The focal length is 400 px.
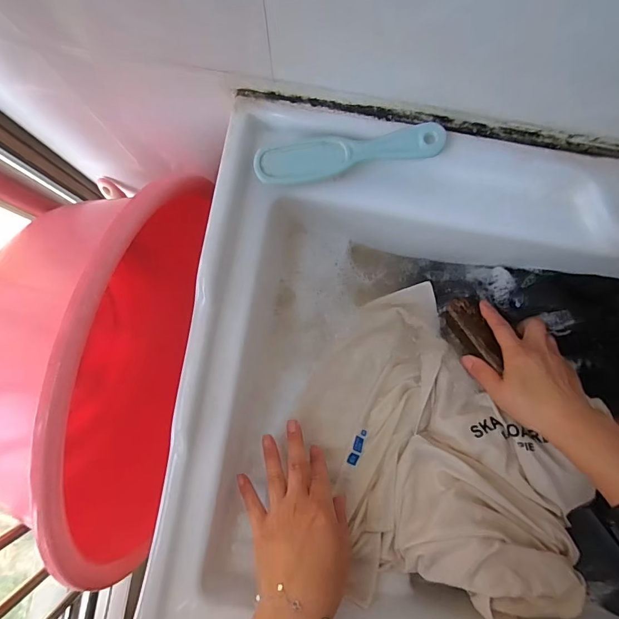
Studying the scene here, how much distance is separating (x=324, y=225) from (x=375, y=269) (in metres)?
0.081

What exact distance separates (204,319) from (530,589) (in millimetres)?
377

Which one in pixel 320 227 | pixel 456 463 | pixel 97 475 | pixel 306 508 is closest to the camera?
pixel 306 508

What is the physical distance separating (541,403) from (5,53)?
0.694 m

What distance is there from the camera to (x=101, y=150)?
25.37 inches

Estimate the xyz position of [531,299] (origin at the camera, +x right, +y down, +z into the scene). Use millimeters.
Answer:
(247, -11, 443)

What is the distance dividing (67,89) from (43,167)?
132 mm

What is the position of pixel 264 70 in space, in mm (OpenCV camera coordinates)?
(-75, -395, 660)

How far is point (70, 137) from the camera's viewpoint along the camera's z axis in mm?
599

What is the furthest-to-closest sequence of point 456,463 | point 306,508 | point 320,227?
point 320,227, point 456,463, point 306,508

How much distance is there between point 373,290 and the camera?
1.539 feet

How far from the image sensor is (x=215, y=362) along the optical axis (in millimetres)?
365

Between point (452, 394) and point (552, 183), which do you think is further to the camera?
point (452, 394)

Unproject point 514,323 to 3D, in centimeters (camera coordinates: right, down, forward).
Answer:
(23.5, 1.6, 45.6)

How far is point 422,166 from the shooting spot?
374 millimetres

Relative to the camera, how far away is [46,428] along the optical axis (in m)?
0.322

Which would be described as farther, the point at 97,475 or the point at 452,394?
the point at 97,475

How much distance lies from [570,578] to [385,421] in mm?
215

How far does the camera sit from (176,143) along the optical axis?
70.8 centimetres

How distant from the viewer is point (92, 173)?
0.668 metres

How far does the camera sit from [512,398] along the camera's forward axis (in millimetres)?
393

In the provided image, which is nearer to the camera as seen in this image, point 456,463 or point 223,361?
point 223,361

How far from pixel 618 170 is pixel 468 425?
28.2cm
